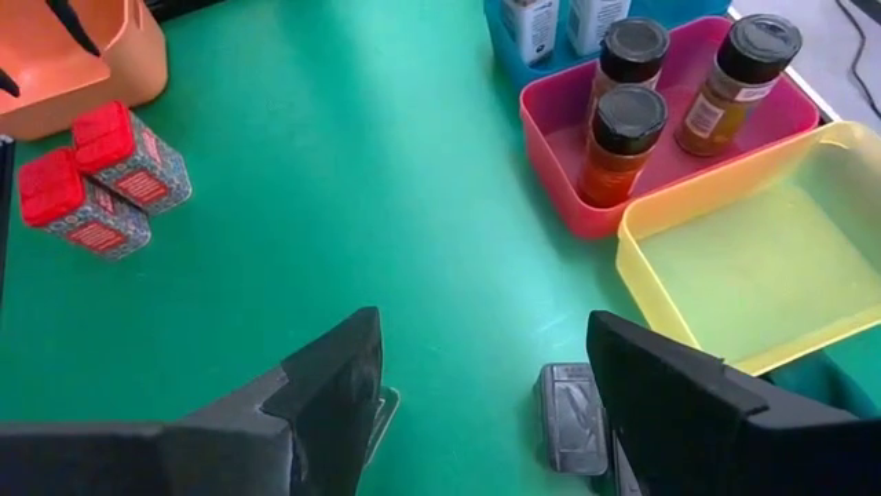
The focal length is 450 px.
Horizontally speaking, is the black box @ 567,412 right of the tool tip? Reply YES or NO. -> YES
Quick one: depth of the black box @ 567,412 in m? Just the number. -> 0.242
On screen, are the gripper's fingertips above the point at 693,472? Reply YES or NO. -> YES
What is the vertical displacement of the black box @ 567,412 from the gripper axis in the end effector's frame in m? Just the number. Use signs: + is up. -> -0.111
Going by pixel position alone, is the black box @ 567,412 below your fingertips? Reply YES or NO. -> YES
